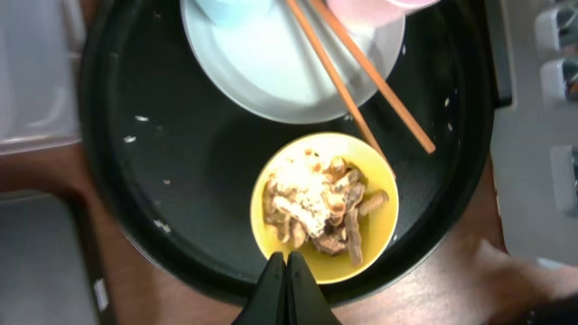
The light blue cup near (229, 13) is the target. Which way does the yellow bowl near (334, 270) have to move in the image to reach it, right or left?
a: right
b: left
b
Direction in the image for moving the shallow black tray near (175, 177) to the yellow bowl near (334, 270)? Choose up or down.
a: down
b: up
a
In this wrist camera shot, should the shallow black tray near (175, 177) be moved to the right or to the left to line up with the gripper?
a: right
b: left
a
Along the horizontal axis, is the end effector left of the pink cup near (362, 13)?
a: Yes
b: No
a
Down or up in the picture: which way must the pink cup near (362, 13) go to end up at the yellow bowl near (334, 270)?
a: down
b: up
a
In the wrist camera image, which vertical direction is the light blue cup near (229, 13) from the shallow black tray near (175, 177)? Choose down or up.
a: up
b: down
a
